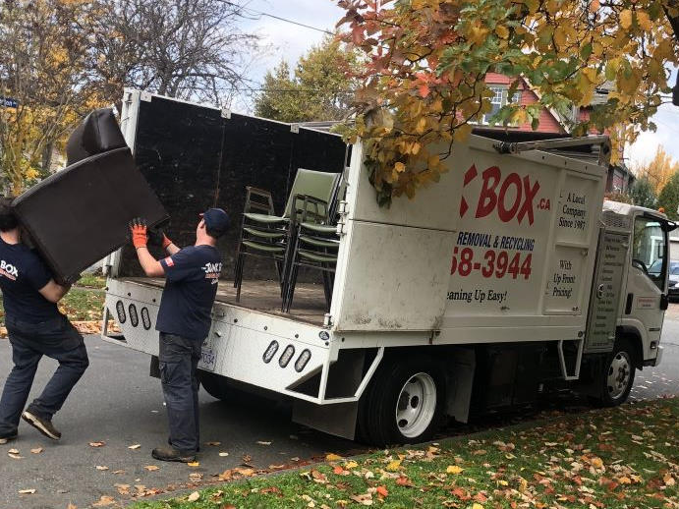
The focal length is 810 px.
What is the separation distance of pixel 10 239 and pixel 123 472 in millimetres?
1774

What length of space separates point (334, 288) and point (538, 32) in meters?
2.15

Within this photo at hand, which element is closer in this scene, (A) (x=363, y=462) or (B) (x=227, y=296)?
(A) (x=363, y=462)

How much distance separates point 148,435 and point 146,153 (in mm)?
2322

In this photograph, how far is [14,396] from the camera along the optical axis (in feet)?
18.7

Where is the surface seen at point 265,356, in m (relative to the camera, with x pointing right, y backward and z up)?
(-0.53, -5.74, -0.72)

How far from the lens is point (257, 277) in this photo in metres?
8.17

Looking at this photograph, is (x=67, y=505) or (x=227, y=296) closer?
(x=67, y=505)

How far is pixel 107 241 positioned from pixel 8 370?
131 inches

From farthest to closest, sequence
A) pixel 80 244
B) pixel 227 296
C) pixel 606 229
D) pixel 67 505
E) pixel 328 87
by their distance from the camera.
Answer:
pixel 328 87
pixel 606 229
pixel 227 296
pixel 80 244
pixel 67 505

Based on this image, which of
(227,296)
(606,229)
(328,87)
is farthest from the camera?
(328,87)

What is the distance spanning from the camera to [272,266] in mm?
8270

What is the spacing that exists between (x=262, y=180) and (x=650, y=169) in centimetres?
6804

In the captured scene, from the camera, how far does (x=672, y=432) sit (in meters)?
7.72

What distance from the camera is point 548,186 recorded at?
739 centimetres

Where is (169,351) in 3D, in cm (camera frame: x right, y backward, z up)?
(-119, -566, -68)

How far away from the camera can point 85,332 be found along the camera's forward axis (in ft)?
36.0

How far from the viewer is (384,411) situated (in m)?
6.15

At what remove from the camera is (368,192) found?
558 cm

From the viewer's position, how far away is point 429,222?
241 inches

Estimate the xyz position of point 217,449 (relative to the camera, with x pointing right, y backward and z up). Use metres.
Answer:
(-0.93, -6.18, -1.50)

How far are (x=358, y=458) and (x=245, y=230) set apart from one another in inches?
86.4

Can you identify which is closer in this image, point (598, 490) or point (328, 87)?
point (598, 490)
